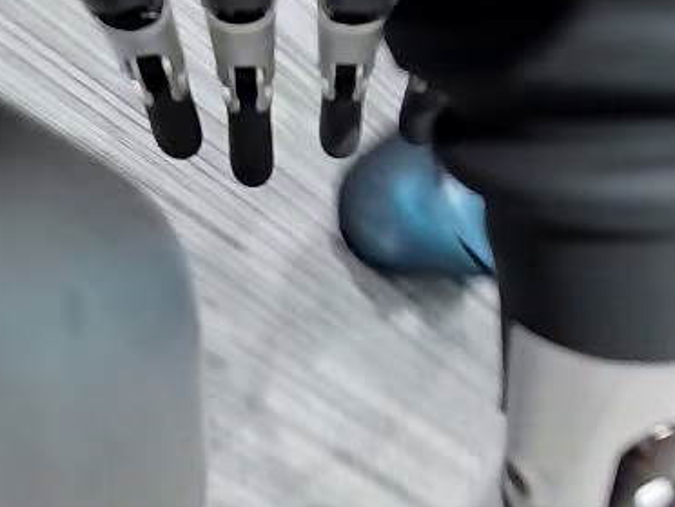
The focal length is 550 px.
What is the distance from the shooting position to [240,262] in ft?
1.987

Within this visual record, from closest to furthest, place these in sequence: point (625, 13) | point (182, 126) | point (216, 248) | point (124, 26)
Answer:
point (625, 13) → point (124, 26) → point (182, 126) → point (216, 248)

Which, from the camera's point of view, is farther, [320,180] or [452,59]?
[320,180]

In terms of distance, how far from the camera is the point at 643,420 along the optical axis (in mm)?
59

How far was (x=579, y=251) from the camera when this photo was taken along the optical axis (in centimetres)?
5.2

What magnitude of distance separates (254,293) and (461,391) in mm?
325

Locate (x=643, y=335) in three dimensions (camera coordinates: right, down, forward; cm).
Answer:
(2.9, 0.8, 5.4)

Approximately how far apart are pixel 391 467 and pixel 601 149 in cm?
70.1

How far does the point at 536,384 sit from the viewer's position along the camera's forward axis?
0.206 ft

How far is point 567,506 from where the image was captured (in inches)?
2.65

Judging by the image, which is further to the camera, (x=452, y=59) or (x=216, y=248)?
(x=216, y=248)

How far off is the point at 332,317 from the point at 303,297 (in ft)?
0.151

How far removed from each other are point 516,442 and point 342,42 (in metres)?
0.102

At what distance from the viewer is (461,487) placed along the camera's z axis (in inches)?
29.14

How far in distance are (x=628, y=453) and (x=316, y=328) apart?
23.29 inches

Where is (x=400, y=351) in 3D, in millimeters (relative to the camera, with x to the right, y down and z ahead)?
(80, 125, 701)

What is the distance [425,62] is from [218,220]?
555 millimetres

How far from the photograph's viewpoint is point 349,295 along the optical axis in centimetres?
67.0

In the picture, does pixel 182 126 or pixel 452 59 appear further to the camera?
pixel 182 126

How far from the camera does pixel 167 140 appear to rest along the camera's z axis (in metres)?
0.160

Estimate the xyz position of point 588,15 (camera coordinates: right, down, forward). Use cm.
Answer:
(2.1, -1.9, 4.7)

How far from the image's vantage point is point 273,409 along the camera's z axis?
619 millimetres

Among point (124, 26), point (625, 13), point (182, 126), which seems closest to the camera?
point (625, 13)
